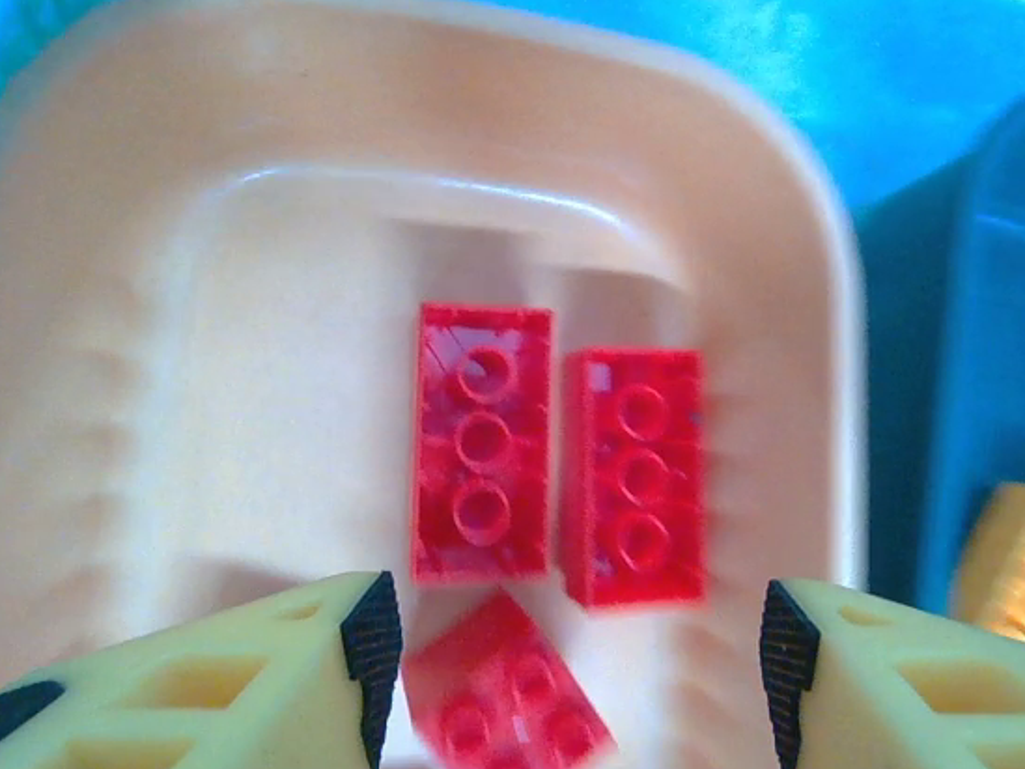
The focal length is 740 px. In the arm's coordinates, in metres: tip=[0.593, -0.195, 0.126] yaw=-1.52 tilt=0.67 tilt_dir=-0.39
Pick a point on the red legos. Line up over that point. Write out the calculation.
Red legos: pixel (482, 439)
Where the gripper would land: (472, 540)
Gap right in the picture ≈ 0.002 m
Gap up in the picture ≈ 0.023 m
Picture right, in the arm's axes = (cos(yaw), sin(yaw)) = (cos(-1.52), sin(-1.52)) = (0.051, -0.999)
Picture up, in the arm's axes = (-sin(yaw), cos(yaw)) = (0.999, 0.051)
Move = gap right × picture right + gap up × picture up = 0.002 × (0.051, -0.999) + 0.023 × (0.999, 0.051) = (0.023, -0.001) m
New position = tip + move = (0.593, -0.195) + (0.023, -0.001) = (0.616, -0.196) m
Distance to move = √(0.023² + (-0.001)²) = 0.023 m
Lined up before the move (within 0.02 m)? 0.023 ≥ 0.02, so no
